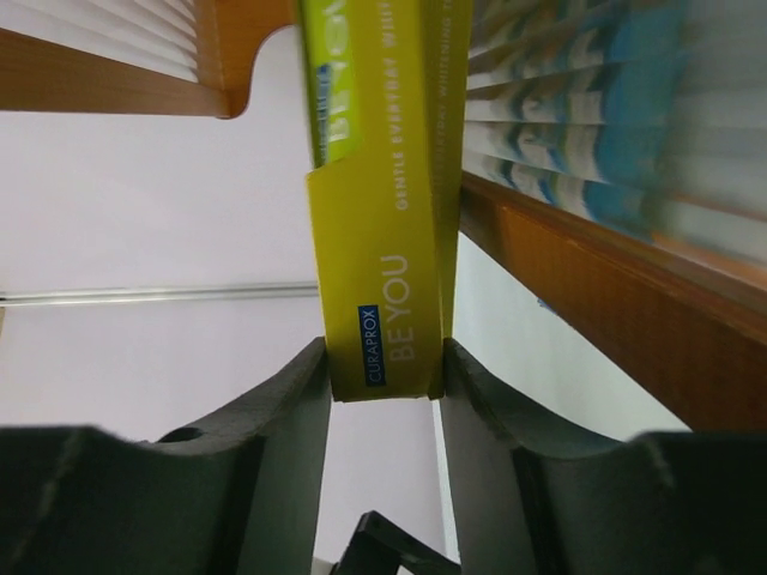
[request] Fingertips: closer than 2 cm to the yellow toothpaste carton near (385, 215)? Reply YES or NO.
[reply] NO
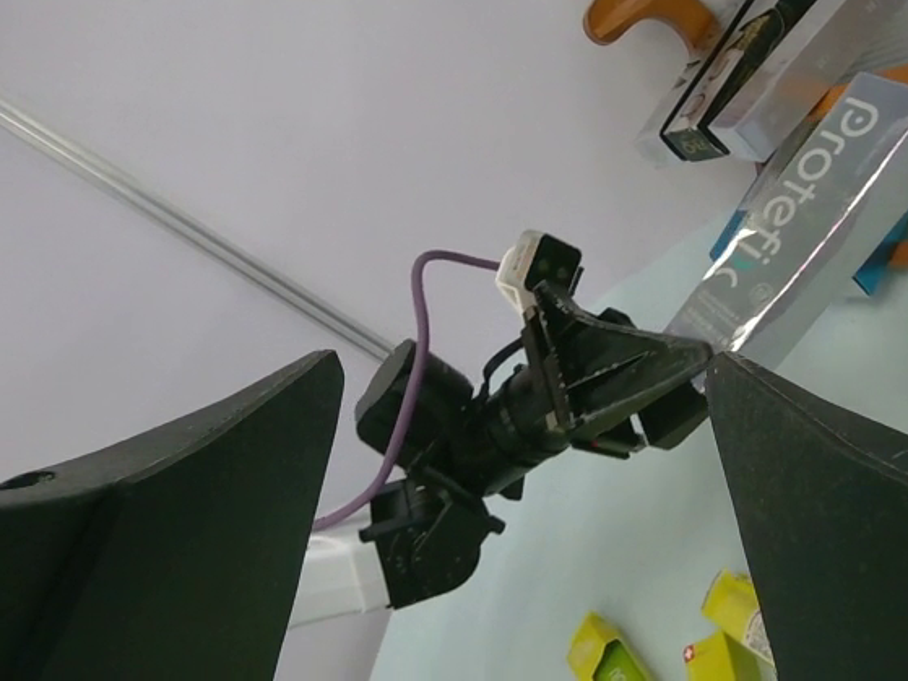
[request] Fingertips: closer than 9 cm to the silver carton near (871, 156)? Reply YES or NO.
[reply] NO
